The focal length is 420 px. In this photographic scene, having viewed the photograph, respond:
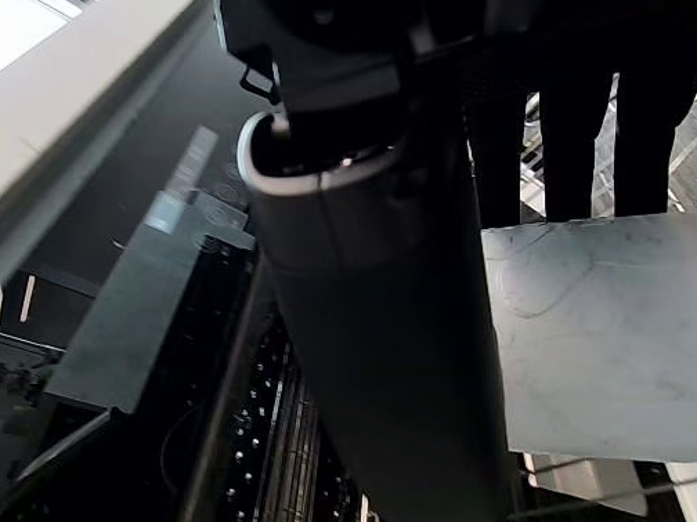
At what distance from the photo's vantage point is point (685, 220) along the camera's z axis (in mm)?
93

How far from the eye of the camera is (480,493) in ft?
0.24

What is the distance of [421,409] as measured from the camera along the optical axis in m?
0.06

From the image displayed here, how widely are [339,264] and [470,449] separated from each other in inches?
1.59

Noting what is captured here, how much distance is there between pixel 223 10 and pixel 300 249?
28mm

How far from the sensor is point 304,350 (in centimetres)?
6.2

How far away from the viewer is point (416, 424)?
6.4 cm

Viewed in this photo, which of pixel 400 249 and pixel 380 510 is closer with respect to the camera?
pixel 400 249

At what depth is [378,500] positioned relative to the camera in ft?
0.26

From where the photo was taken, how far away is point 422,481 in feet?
0.23

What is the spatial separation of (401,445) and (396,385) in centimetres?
1.4

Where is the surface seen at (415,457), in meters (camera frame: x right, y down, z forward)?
(0.011, 0.033, 0.068)

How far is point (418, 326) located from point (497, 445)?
0.03 m

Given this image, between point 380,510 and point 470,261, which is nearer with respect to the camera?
point 470,261

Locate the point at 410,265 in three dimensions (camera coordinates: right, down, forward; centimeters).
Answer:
(0.8, 0.1, 5.2)

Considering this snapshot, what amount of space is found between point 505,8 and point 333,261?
0.03 metres

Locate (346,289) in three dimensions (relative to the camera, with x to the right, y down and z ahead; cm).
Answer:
(0.0, 0.4, 5.4)

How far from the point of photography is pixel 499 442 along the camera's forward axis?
72 millimetres

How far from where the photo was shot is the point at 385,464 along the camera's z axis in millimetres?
71

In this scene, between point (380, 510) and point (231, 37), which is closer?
point (231, 37)
